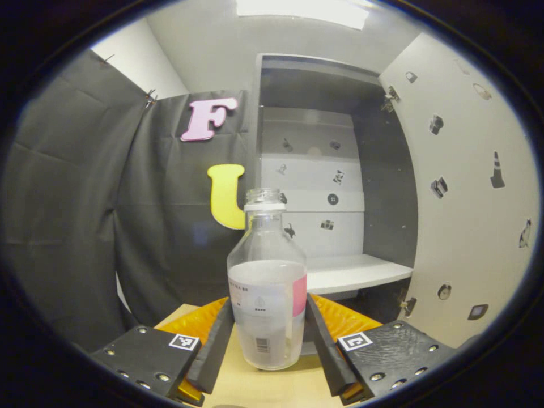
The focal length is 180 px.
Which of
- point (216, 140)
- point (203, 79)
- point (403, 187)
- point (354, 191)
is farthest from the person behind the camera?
point (203, 79)

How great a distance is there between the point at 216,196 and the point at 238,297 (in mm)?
697

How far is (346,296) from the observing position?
52.1cm

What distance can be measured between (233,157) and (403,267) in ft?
2.713

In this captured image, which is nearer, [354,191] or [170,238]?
[354,191]

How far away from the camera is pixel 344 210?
583mm

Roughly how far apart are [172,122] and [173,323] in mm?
1127

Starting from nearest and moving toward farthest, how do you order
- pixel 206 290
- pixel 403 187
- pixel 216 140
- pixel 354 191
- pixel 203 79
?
pixel 403 187 < pixel 354 191 < pixel 206 290 < pixel 216 140 < pixel 203 79

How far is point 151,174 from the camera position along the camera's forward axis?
76.5cm

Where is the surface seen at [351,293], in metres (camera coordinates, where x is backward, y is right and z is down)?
(-0.522, 0.279, 0.354)

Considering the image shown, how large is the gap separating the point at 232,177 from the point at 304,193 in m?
0.355

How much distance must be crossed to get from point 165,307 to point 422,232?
43.82 inches

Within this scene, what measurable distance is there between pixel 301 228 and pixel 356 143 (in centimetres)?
44.2

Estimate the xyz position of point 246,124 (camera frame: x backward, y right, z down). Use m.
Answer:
(-0.884, -0.134, -0.487)

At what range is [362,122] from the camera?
55.8cm

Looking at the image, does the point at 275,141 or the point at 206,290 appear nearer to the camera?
the point at 275,141

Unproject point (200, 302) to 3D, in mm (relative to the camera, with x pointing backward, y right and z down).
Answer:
(-694, -336, 532)

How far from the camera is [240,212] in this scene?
2.438ft

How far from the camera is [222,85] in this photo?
6.960ft

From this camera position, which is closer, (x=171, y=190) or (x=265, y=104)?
(x=265, y=104)

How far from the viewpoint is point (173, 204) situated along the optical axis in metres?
0.747

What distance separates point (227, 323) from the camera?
0.329ft

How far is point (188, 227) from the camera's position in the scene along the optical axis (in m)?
0.735
